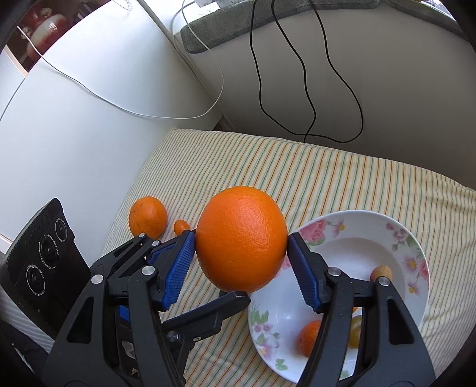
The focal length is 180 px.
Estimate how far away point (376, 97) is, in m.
0.231
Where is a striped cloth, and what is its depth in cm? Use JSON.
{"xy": [311, 182], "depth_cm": 20.8}
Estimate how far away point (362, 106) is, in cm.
27.0
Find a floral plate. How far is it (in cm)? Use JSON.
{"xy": [354, 241], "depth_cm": 14.2}
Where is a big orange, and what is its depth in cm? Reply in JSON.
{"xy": [242, 231], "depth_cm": 9.7}
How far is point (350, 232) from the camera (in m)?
0.143
